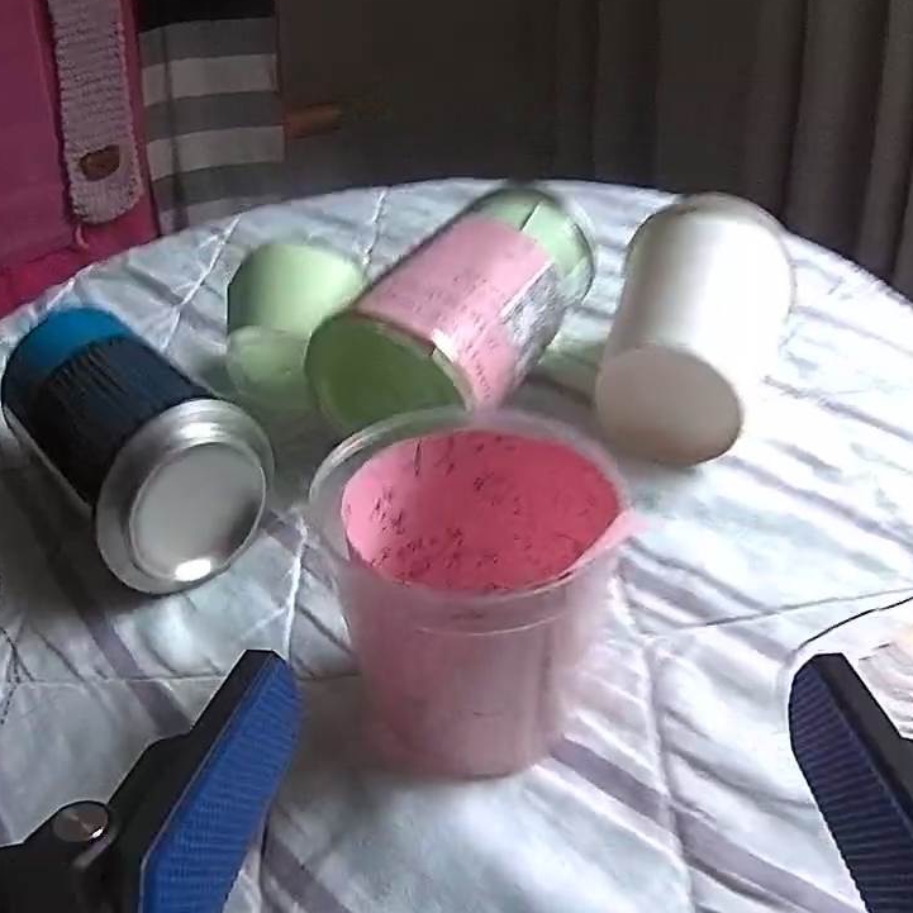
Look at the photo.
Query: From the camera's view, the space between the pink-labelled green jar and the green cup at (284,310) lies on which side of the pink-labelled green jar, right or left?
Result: left
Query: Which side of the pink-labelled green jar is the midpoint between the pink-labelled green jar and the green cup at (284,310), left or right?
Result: left
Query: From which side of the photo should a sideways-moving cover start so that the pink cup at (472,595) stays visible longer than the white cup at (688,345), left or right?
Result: right
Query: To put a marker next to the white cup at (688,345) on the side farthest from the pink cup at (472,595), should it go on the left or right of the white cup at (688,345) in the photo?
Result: right
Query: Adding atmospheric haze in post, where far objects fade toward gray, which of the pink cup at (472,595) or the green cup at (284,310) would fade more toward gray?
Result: the green cup
